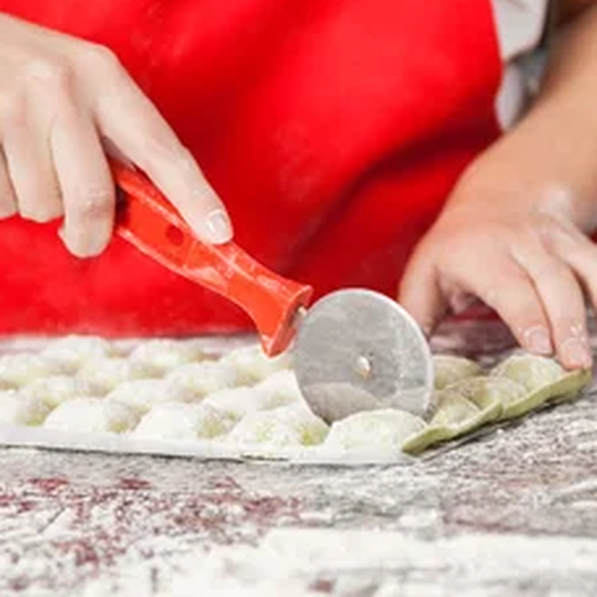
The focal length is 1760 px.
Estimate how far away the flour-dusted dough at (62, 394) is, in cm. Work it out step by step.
Edge pixels: (19, 390), (96, 395)
True size parallel to the image plane ~ 4.7 cm
Size in the image = sqrt((96 - 19)**2 + (395 - 390)**2) = 77 px
Distance from the camera = focal length * true size / size in the image = 1760 * 4.7 / 77 = 107.4 cm
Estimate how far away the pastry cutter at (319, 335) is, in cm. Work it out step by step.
Edge pixels: (115, 230), (433, 392)
True size parallel to the image plane ~ 19.8 cm
Size in the image = sqrt((433 - 115)**2 + (392 - 230)**2) = 357 px
Distance from the camera = focal length * true size / size in the image = 1760 * 19.8 / 357 = 97.6 cm
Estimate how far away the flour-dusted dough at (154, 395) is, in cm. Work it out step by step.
Edge pixels: (107, 395), (201, 396)
True size parallel to the image plane ~ 5.6 cm
Size in the image = sqrt((201 - 107)**2 + (396 - 395)**2) = 94 px
Distance from the camera = focal length * true size / size in the image = 1760 * 5.6 / 94 = 104.9 cm
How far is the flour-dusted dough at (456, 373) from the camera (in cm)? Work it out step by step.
Edge pixels: (433, 371), (480, 371)
True size parallel to the image plane ~ 2.9 cm
Size in the image = 480 - 433 = 47 px
Distance from the camera = focal length * true size / size in the image = 1760 * 2.9 / 47 = 108.6 cm
